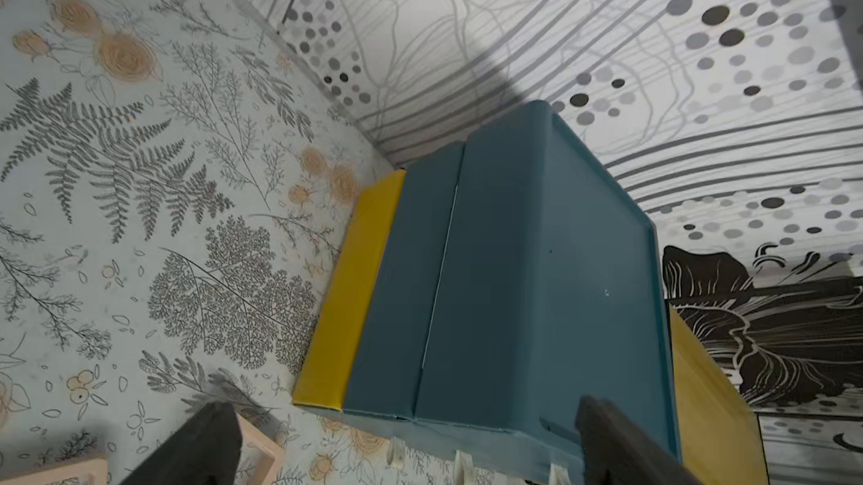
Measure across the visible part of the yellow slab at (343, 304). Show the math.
Physical size ≈ 19.8 cm
Edges: (316, 405), (376, 183)
Size in pixels = √((376 − 316)² + (405 − 183)²) = 230 px
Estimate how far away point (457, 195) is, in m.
0.311
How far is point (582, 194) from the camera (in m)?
0.309
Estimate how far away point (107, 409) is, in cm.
26.9
